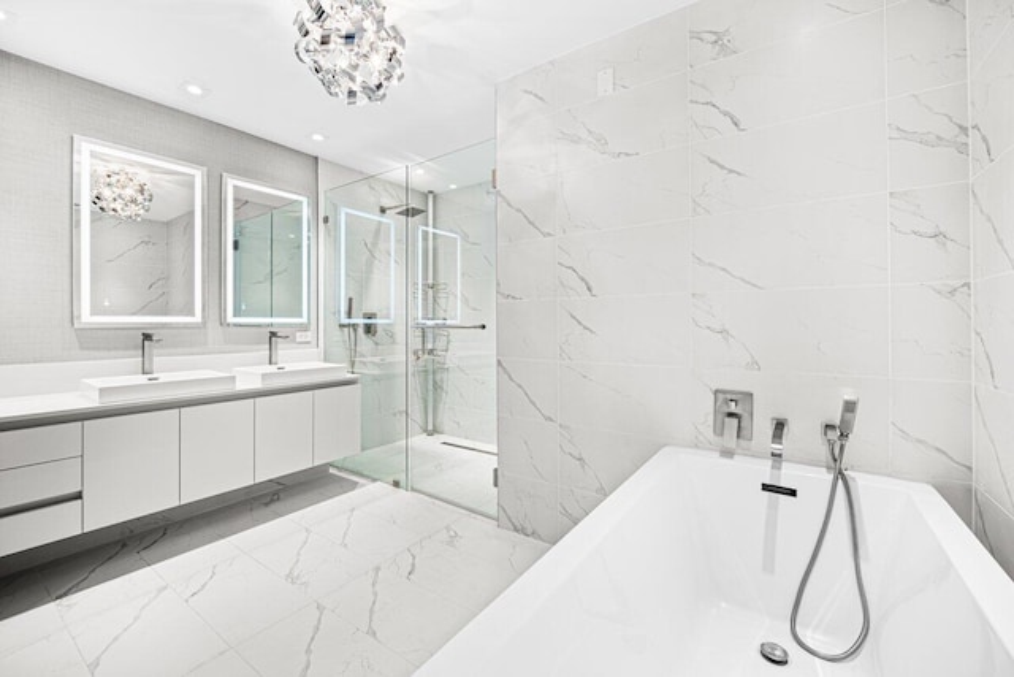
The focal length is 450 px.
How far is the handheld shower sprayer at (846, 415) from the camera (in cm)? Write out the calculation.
Endpoints: (851, 396), (844, 439)
Actual span ≈ 14.7 cm
Span in pixels = √((851 − 844)² + (439 − 396)²) = 44 px
Distance from the camera = focal length × actual span ÷ span in pixels = 450 × 14.7 ÷ 44 = 150.3 cm
